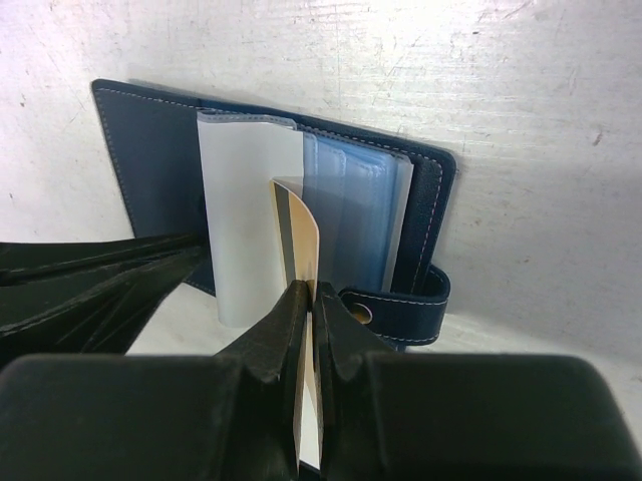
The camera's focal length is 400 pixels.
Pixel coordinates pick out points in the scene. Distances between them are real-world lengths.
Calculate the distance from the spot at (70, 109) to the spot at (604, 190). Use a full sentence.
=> The 3D distance between the spot at (70, 109) and the spot at (604, 190) comes to 24 cm.
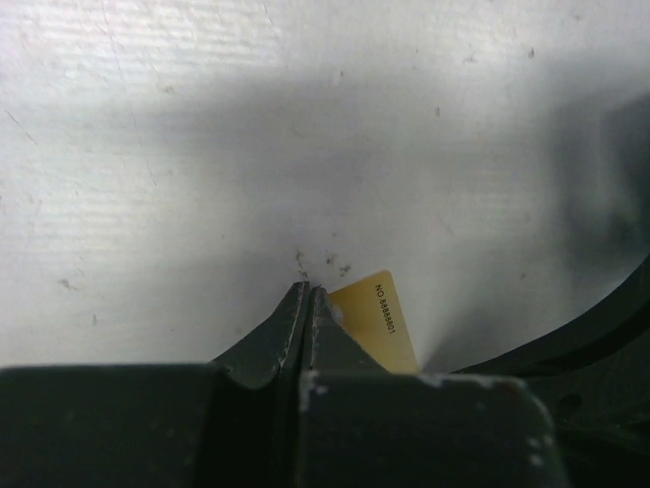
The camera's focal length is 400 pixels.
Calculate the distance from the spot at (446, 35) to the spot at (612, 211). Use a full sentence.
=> The 3D distance between the spot at (446, 35) and the spot at (612, 211) comes to 11 cm.
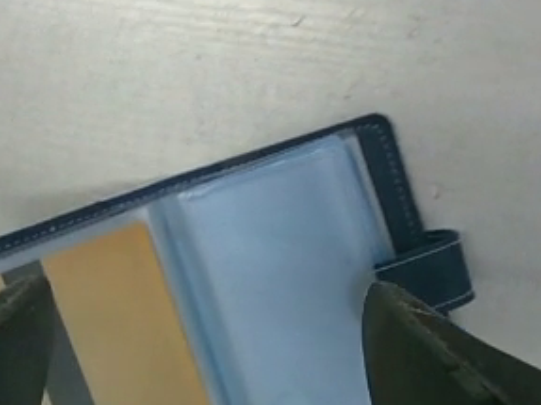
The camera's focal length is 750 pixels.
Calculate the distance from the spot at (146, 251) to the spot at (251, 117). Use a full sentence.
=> The 3D distance between the spot at (146, 251) and the spot at (251, 117) comes to 6 cm.
